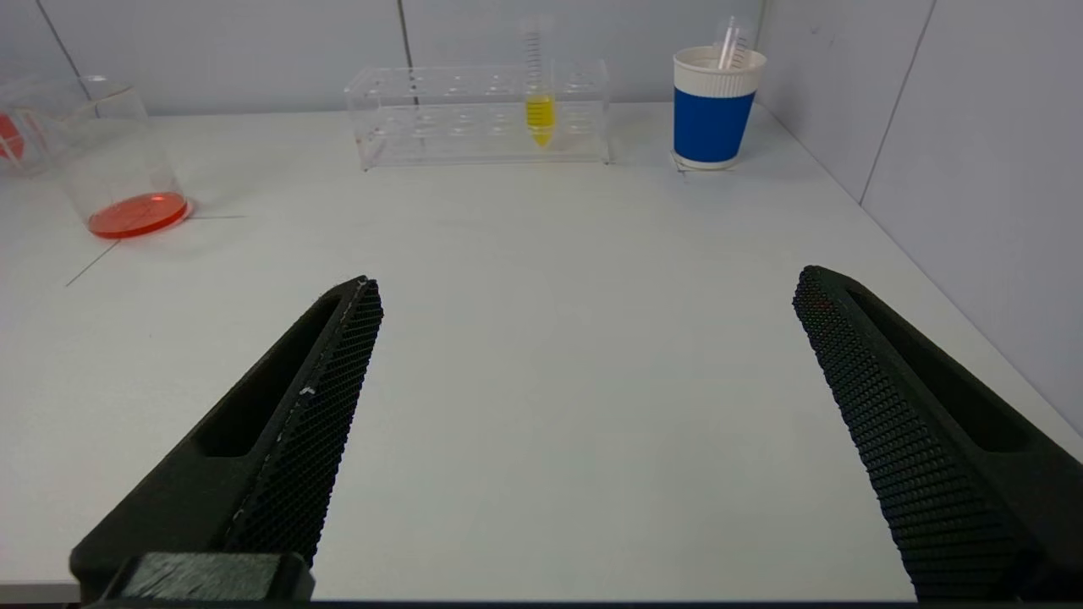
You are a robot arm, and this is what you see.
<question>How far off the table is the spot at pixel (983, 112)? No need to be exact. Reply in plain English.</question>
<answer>Its height is 10 cm.</answer>
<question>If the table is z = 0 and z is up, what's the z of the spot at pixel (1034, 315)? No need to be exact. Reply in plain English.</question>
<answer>Its height is 3 cm.</answer>
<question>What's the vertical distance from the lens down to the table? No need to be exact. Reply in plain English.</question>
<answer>The camera is at 21 cm.</answer>
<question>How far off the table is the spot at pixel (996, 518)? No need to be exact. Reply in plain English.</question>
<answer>It's 15 cm up.</answer>
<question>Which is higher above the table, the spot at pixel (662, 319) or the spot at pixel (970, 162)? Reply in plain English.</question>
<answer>It's the spot at pixel (970, 162).</answer>
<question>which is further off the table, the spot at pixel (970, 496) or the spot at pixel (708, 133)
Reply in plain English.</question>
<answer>It's the spot at pixel (970, 496).</answer>
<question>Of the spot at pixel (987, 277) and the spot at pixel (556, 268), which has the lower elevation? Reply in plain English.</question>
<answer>It's the spot at pixel (556, 268).</answer>
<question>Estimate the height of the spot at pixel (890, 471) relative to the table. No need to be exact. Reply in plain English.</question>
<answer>Its height is 13 cm.</answer>
